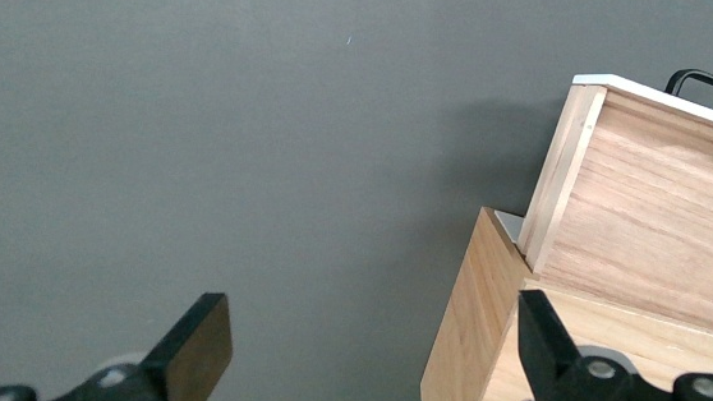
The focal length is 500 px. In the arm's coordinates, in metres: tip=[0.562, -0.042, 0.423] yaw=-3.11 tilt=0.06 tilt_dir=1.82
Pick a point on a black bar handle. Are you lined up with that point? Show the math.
Black bar handle: at (682, 74)
Going straight down, the gripper lands at: (394, 137)
Gap right in the picture ~ 0.264 m
Gap up in the picture ~ 0.071 m
Picture right, in the arm's axes = (cos(yaw), sin(yaw)) = (cos(-3.11), sin(-3.11)) = (-1.000, -0.032)
Picture up, in the arm's axes = (-sin(yaw), cos(yaw)) = (0.032, -1.000)
Move = gap right * picture right + gap up * picture up = 0.264 * (-1.000, -0.032) + 0.071 * (0.032, -1.000) = (-0.262, -0.079) m
New position = tip + move = (0.562, -0.042) + (-0.262, -0.079) = (0.300, -0.121) m
Length of the move = sqrt((-0.262)**2 + (-0.079)**2) = 0.274 m
Lined up (within 0.02 m)? 0.274 >= 0.02, so no
